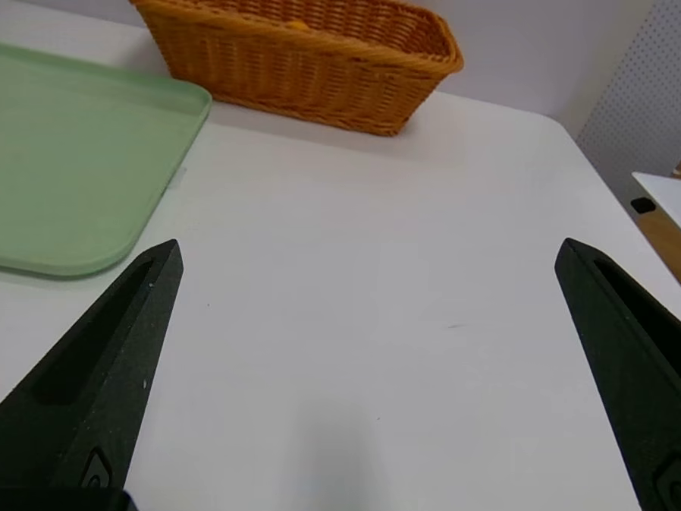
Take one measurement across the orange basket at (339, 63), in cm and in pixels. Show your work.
Actual size: about 25.8 cm
Opposite edges: (168, 67), (461, 67)
Size in pixels = 461 - 168 = 293 px
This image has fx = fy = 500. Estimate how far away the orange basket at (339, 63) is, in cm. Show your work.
Distance from the camera = focal length * actual size / size in pixels = 500 * 25.8 / 293 = 44.0 cm
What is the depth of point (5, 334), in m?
0.230
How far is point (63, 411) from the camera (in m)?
0.076
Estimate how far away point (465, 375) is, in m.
0.267
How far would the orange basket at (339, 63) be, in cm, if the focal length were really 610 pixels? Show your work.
Distance from the camera = focal length * actual size / size in pixels = 610 * 25.8 / 293 = 53.7 cm
